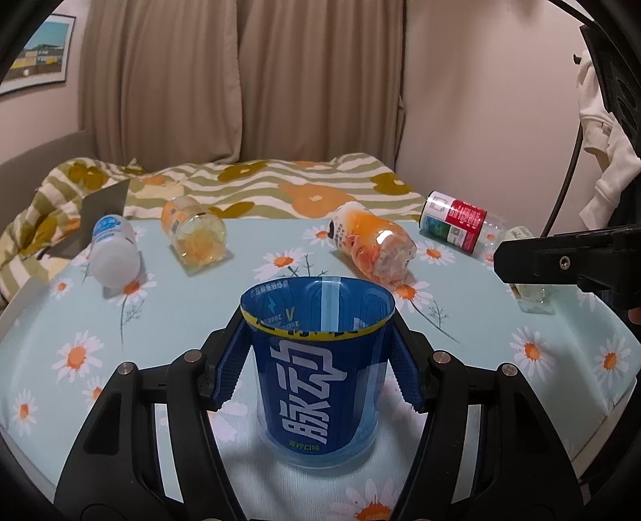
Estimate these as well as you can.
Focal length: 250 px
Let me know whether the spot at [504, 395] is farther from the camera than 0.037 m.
Yes
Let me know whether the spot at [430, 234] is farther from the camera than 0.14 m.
Yes
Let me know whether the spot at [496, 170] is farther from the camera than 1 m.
No
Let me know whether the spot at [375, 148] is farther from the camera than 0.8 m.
Yes
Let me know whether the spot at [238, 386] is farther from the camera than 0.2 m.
No
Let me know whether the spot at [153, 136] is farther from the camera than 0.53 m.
Yes
